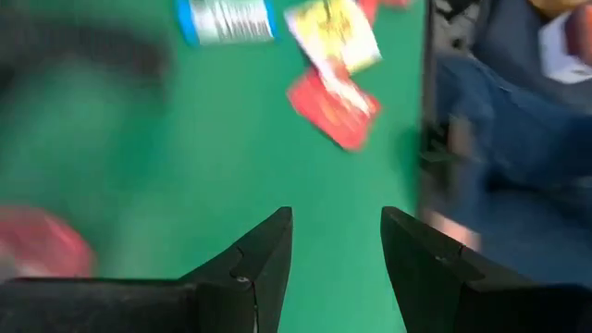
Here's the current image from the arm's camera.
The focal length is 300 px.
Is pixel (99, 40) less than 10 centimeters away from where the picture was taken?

No.

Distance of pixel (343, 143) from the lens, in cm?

Estimated at 30.8 centimeters.

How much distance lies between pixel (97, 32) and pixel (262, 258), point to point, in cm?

Roughly 28.7 centimeters.

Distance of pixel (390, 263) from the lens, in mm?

Estimated at 93 millimeters.

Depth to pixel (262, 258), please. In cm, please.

The camera is 6.7 centimeters from pixel (262, 258).

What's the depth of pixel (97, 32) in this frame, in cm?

Close to 25.6 centimeters.

